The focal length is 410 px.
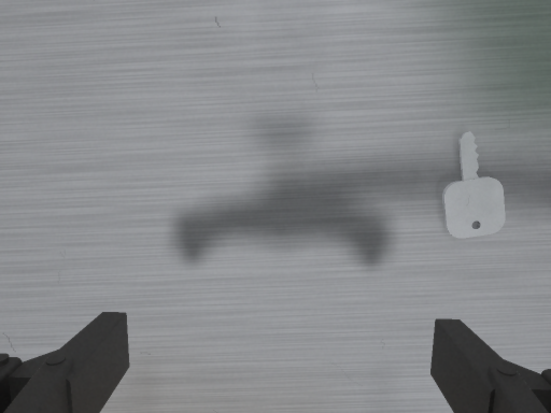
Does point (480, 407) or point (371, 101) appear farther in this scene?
point (371, 101)

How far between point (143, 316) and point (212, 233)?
0.056 meters

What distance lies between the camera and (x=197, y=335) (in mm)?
208

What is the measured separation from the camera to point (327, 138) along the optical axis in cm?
19.0

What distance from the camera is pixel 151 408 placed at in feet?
0.709

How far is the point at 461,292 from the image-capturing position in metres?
0.202

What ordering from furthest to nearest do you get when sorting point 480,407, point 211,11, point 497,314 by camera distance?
point 497,314
point 211,11
point 480,407

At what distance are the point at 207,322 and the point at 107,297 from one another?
0.051 metres

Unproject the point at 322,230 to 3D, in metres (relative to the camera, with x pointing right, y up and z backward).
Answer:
(0.022, -0.012, -0.198)

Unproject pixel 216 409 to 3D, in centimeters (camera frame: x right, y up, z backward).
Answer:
(-3.1, -10.6, -21.5)

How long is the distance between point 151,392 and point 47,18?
0.187 meters

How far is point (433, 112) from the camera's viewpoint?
18.7 centimetres

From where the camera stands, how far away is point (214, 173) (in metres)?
0.194

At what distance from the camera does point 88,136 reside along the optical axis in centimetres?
19.2

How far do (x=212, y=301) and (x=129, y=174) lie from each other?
7.4 centimetres

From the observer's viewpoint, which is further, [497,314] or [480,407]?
[497,314]

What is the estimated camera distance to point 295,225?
0.198 meters
